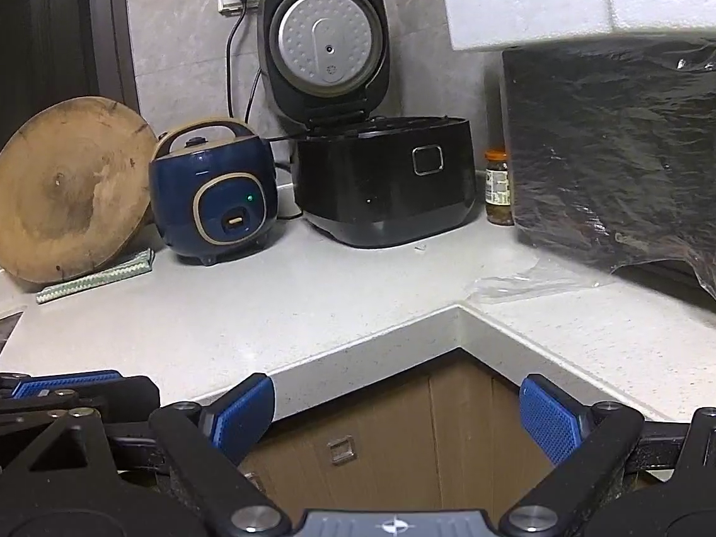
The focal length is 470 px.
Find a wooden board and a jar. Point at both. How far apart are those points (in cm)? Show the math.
Wooden board: pixel (65, 196), depth ≈ 68.1 cm
Jar: pixel (495, 179), depth ≈ 69.4 cm
Offset across the image ≈ 73.9 cm
Depth offset = 69.4 - 68.1 = 1.3 cm
Total distance = sqrt(offset across the image^2 + depth offset^2) = sqrt(73.9^2 + 1.3^2) = 73.9 cm
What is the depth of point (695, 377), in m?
0.319
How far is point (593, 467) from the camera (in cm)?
6.8
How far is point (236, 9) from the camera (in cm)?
77.6
